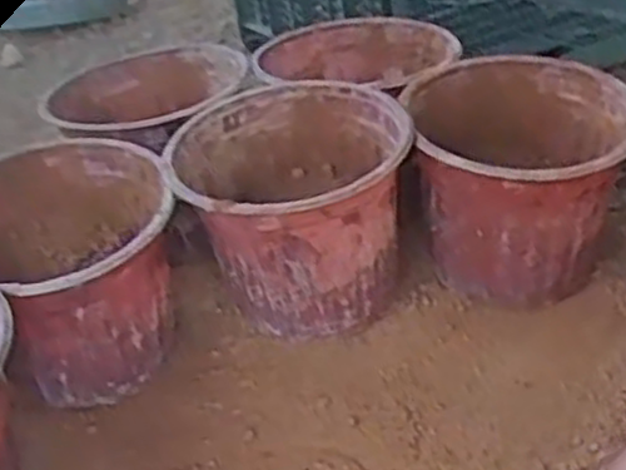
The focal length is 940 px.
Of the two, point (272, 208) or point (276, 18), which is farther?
point (276, 18)

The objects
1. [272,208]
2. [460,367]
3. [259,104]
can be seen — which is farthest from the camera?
[259,104]

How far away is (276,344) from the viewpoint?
2.329ft

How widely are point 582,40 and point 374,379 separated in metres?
0.608

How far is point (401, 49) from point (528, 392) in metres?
0.356

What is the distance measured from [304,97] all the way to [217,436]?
270 mm

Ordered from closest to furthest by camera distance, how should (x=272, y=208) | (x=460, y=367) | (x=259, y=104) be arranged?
(x=272, y=208)
(x=460, y=367)
(x=259, y=104)

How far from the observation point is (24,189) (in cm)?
71.2

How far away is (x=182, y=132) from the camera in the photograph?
0.708 meters

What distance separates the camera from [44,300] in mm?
589

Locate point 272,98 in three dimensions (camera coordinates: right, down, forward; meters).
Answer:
(-0.032, -0.108, 0.741)

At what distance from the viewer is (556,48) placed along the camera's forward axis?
42.86 inches

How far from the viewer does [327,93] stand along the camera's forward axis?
727 mm

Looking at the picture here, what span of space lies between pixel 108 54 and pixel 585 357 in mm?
1041

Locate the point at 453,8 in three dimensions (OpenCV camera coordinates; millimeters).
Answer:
(196, -315, 1303)

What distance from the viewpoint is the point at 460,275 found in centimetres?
71.3

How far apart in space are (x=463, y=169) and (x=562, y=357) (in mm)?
158

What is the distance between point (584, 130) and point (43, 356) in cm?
44.4

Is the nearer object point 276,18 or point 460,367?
point 460,367

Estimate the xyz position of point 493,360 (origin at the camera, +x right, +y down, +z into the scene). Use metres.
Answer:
(0.130, 0.090, 0.673)

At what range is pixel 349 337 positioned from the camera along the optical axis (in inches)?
27.45

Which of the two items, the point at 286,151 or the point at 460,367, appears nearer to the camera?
the point at 460,367

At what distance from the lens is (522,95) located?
73.9 cm
